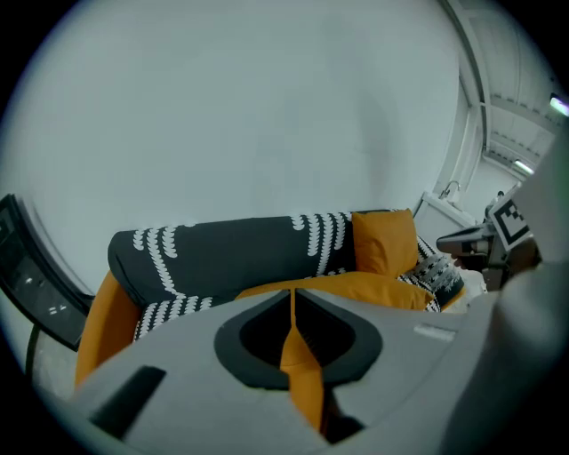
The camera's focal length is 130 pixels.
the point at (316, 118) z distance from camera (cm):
34.7
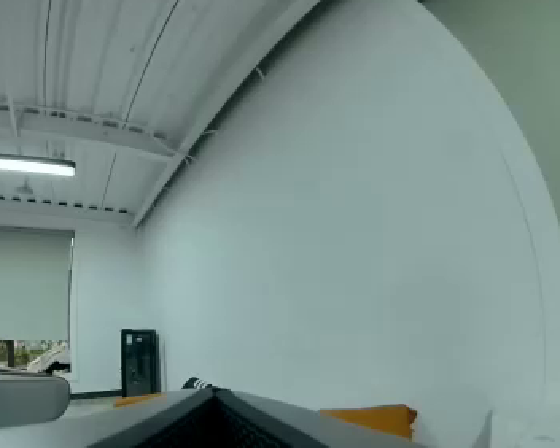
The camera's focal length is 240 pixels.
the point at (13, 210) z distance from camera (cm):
206.4
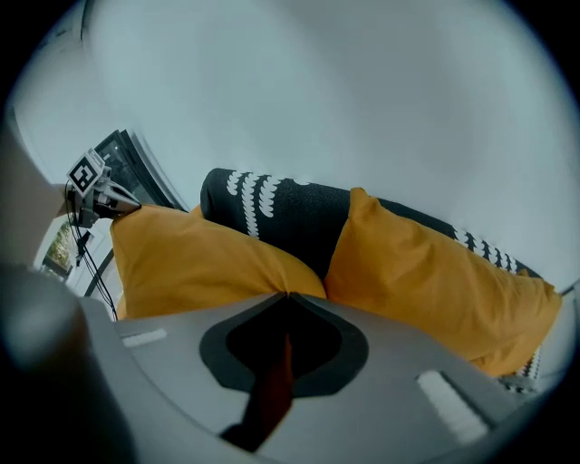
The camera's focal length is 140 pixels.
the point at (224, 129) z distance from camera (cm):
30.0
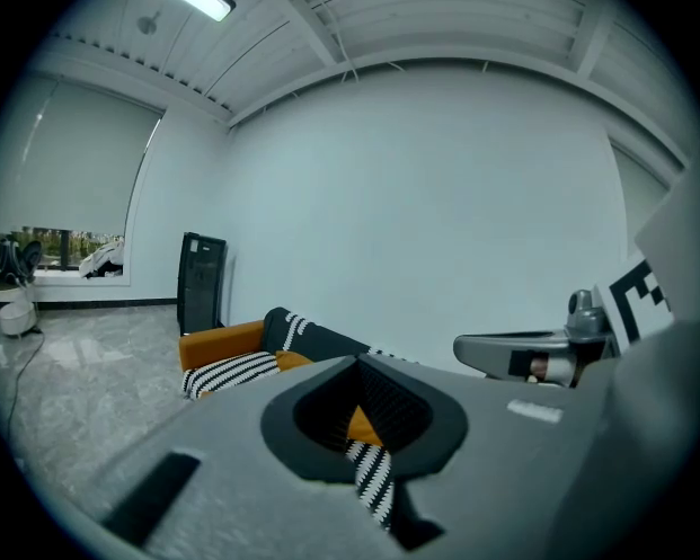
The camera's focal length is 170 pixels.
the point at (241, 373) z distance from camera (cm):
75.0
